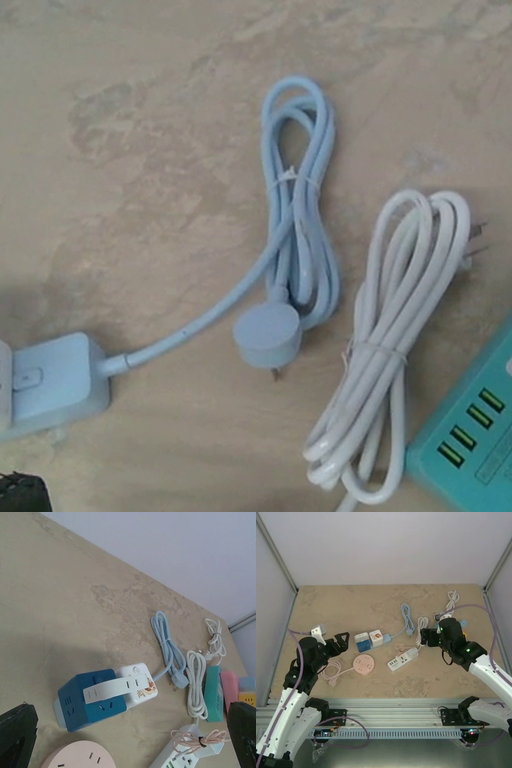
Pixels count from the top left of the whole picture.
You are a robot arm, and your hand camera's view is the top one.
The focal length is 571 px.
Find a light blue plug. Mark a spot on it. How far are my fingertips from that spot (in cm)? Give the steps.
Where the fingertips would meet: at (301, 511), depth ≈ 9.6 cm
Light blue plug: at (269, 335), depth ≈ 29.7 cm
Forward = object depth - fingertip depth = 29.7 - 9.6 = 20.1 cm
Right of the fingertips ≈ -1.6 cm
Down from the fingertips ≈ -2.2 cm
Distance = √(forward² + right² + down²) = √(20.1² + (-1.6)² + (-2.2)²) = 20.3 cm
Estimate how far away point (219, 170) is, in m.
0.401
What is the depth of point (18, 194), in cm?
42.9
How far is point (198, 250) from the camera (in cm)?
37.4
